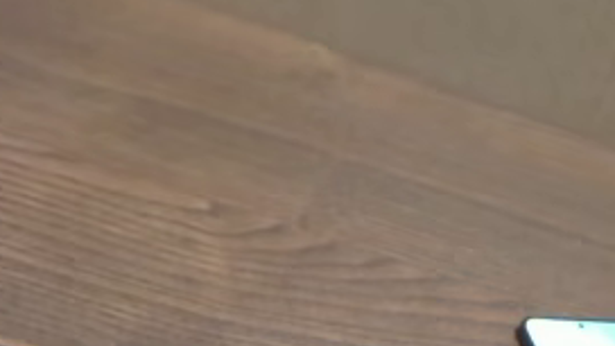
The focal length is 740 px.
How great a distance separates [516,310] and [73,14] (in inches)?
14.65

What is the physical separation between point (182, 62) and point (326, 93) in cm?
10.4

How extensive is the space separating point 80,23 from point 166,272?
0.255 meters

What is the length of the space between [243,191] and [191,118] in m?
0.076

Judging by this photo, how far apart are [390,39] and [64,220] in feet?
1.088

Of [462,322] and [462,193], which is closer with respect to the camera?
[462,322]

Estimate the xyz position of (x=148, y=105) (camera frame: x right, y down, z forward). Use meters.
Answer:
(-0.096, -0.042, 0.477)

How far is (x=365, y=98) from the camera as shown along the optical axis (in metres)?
0.563

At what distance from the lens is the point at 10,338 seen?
1.014ft

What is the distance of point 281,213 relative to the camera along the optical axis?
0.416 m

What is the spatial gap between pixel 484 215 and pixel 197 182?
18.1cm

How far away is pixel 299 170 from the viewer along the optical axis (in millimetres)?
458

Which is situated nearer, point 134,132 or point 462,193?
point 134,132

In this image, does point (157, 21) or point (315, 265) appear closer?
point (315, 265)

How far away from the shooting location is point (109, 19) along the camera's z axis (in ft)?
1.847

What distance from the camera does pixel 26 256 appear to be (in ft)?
1.138

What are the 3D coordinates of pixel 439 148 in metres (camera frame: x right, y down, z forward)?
(0.097, -0.018, 0.526)

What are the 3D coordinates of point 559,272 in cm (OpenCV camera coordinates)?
(15.5, 6.2, 43.4)

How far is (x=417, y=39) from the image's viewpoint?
1.999 feet

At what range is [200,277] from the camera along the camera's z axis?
36.0 cm

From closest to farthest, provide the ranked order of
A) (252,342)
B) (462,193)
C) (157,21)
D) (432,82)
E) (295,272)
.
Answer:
(252,342)
(295,272)
(462,193)
(157,21)
(432,82)

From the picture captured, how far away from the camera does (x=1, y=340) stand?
12.09 inches

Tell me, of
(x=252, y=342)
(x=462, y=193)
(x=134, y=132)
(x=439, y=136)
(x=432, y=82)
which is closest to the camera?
(x=252, y=342)
